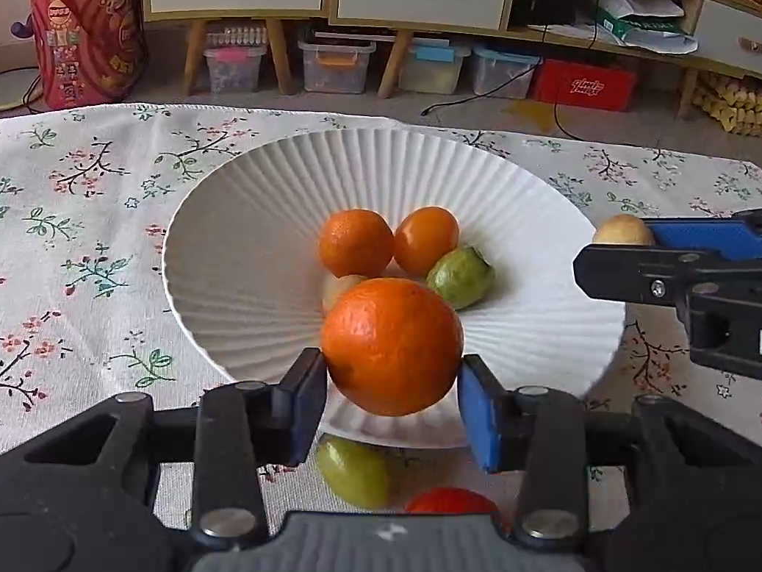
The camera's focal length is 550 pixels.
With image rows numbered from the top starting at zero, is the row number of the large orange at (393, 343) smaller than that of the red tomato at (442, 499)?
yes
For the large orange at (393, 343) and the green fruit at (463, 277) to be equally far from the camera by moving only the green fruit at (463, 277), should the green fruit at (463, 277) go away from the camera or toward the camera?
toward the camera
